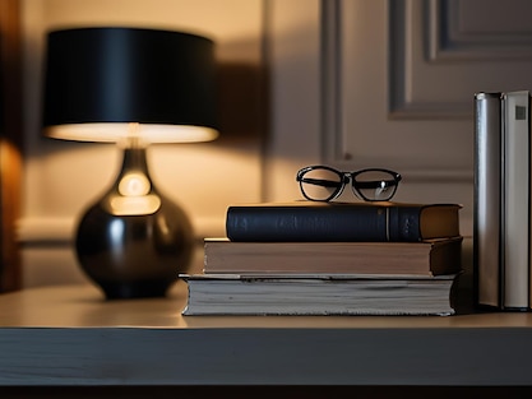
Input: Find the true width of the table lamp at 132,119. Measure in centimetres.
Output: Around 20.9 centimetres, I'd say.
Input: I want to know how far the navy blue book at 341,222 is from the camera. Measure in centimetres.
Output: That's 151.9 centimetres.
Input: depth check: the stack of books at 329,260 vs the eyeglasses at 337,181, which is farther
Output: It's the eyeglasses.
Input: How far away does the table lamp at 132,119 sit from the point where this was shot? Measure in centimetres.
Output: Depth: 167.8 centimetres.
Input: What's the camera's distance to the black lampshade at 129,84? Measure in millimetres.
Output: Looks like 1681 millimetres.
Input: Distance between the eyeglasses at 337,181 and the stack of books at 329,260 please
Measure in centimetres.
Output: 29.6 centimetres
